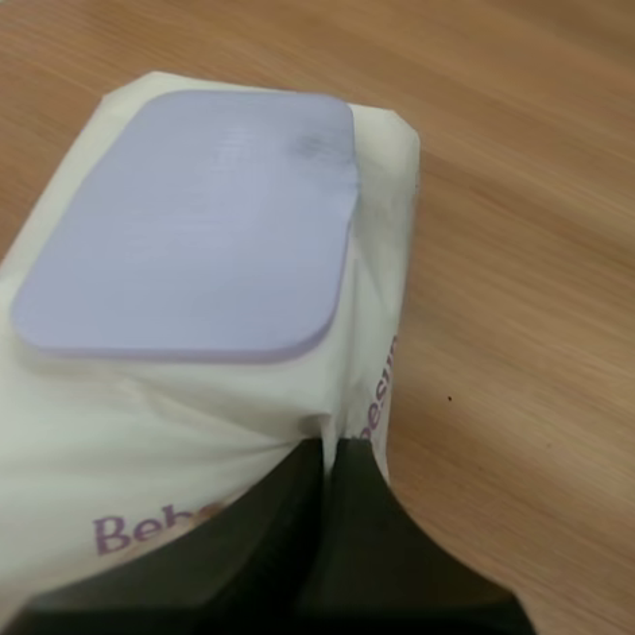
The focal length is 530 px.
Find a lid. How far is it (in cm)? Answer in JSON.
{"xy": [196, 223], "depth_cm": 13.0}
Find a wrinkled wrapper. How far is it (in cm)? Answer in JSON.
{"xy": [46, 446], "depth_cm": 10.7}
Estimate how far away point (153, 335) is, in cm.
10.8
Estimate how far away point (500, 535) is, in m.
0.19
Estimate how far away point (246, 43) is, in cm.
32.5
